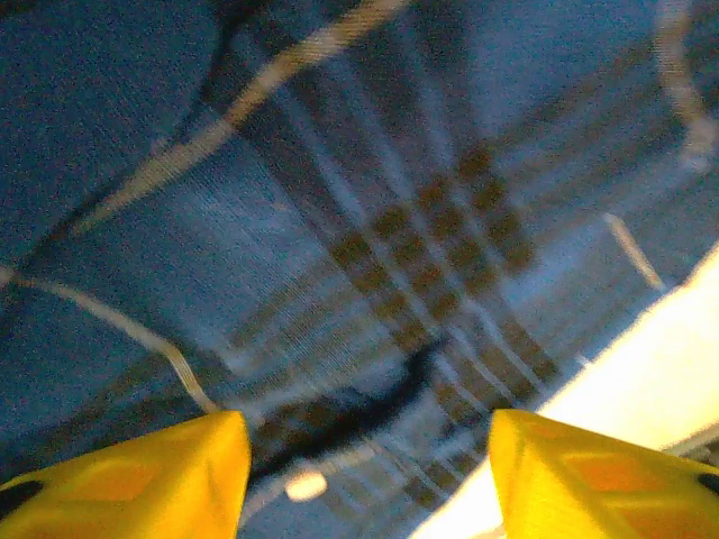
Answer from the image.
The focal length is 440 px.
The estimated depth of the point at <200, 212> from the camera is 8.2cm.
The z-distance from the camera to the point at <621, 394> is 25.5cm.
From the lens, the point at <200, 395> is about 10.2cm away.
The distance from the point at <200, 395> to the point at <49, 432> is 3.0cm.
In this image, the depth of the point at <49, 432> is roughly 9.2cm.
